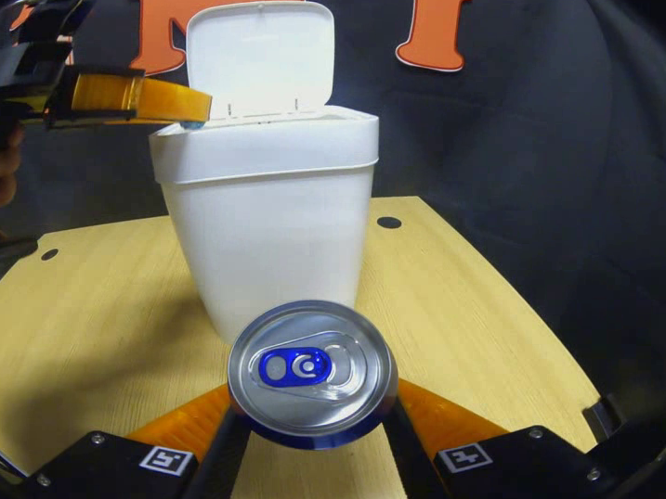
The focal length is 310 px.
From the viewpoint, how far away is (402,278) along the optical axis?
474mm

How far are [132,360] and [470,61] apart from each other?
0.868m

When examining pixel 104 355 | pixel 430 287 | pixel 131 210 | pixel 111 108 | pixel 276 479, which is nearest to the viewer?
pixel 111 108

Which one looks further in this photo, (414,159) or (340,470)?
(414,159)

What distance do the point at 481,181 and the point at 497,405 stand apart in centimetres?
60.3

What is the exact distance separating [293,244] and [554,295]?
77.4 cm

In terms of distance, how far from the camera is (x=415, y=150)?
638 millimetres

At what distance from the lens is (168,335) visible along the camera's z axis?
357 mm

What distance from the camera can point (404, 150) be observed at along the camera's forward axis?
0.635 meters

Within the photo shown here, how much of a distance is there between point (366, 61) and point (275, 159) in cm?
42.4

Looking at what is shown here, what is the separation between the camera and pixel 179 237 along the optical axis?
27.1 cm

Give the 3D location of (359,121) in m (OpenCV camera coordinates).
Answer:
(0.023, -0.118, 0.222)

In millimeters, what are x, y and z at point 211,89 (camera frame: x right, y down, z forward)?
(-162, -252, 328)

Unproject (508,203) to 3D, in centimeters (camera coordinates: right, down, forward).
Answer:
(45.0, -13.4, 65.6)

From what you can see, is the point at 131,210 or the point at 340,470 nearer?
the point at 340,470

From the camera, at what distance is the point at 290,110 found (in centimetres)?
37.4

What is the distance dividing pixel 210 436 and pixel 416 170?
2.336 feet

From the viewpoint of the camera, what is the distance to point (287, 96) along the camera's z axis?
0.360m

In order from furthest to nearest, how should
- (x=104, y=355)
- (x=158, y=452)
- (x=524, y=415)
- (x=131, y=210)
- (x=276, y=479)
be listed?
(x=131, y=210)
(x=104, y=355)
(x=524, y=415)
(x=276, y=479)
(x=158, y=452)

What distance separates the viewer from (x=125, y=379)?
11.02 inches

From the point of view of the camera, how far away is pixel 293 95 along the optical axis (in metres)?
0.360

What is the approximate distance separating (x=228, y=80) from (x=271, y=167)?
0.232 metres

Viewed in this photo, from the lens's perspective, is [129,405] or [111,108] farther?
[129,405]
